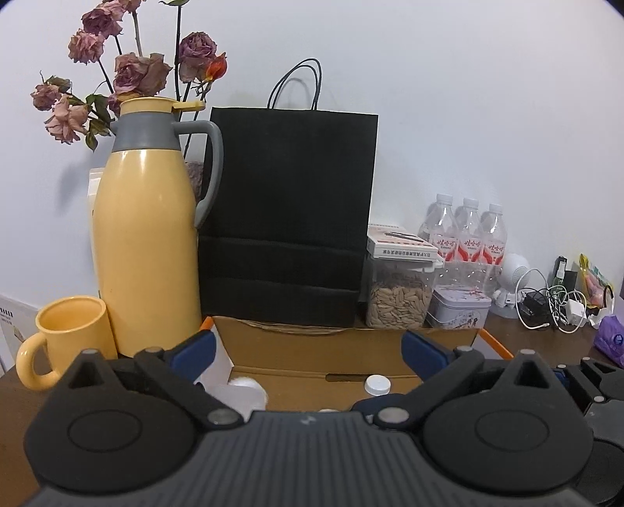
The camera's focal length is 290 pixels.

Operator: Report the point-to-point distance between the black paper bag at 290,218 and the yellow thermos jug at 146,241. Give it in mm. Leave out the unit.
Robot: 207
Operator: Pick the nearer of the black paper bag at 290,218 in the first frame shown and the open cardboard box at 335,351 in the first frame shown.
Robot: open cardboard box
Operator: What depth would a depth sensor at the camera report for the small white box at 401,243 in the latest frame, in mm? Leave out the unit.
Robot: 391
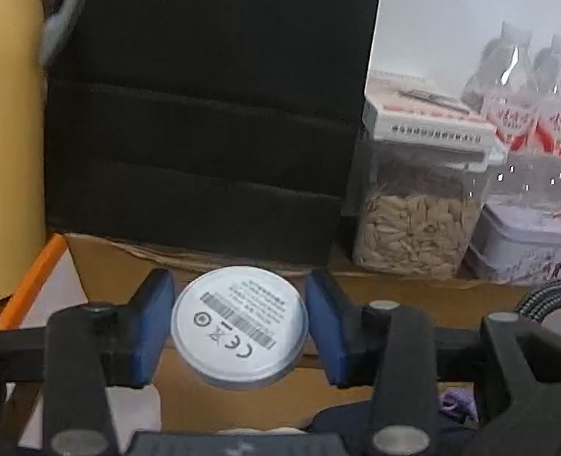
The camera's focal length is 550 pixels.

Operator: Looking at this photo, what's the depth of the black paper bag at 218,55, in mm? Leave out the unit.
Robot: 400
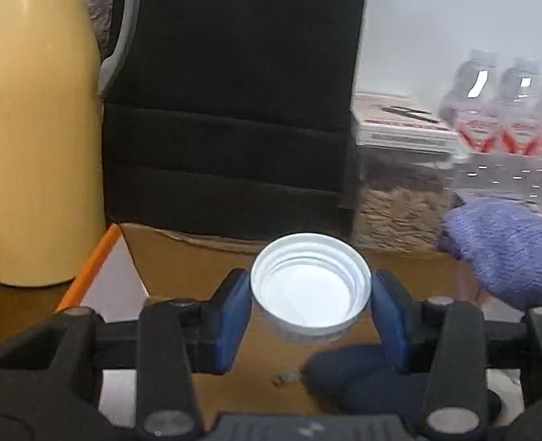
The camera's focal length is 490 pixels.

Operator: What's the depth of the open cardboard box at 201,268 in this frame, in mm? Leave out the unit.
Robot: 378
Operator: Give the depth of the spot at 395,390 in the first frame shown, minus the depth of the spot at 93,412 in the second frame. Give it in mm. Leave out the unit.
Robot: 232
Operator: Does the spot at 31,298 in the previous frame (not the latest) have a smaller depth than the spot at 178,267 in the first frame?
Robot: yep
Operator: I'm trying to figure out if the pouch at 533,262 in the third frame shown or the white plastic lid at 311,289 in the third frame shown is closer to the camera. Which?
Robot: white plastic lid
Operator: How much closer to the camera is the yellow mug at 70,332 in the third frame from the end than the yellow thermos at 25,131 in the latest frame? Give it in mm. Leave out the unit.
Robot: 125
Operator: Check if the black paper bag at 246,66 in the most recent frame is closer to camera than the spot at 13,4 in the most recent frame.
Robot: nope
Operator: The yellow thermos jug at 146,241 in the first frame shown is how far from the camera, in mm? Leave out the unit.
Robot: 276
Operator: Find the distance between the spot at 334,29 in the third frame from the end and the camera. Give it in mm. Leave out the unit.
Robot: 424
